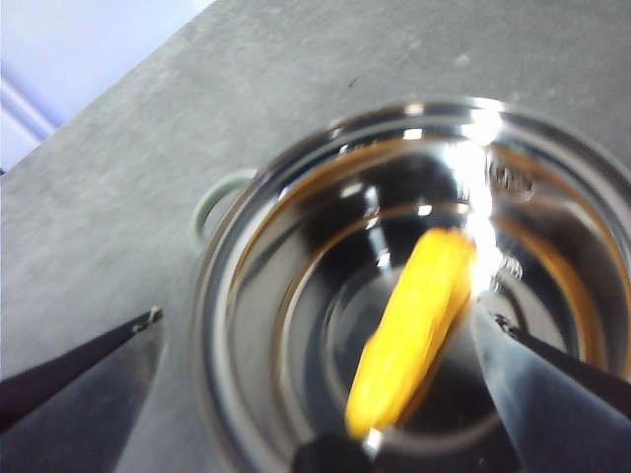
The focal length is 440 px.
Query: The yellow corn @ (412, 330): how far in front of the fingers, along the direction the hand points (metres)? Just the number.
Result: 0.10
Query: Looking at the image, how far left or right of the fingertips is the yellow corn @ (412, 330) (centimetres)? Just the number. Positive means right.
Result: 5
